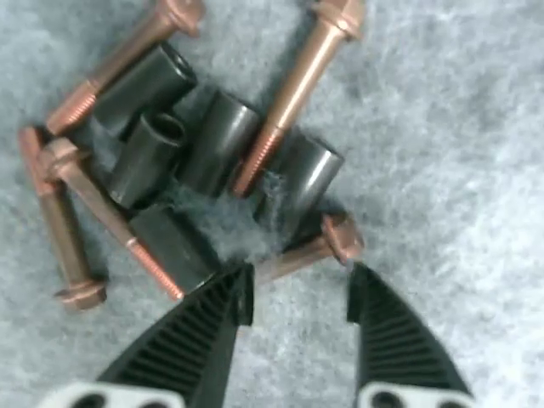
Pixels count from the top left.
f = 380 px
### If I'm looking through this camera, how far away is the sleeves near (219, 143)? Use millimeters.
126 millimeters

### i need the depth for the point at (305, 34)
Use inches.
4.9 inches

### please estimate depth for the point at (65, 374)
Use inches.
6.6 inches

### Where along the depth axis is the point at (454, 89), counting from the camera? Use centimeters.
12.0 centimeters

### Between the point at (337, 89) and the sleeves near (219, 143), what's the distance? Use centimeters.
4.3 centimeters

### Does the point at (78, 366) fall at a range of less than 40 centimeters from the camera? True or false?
True

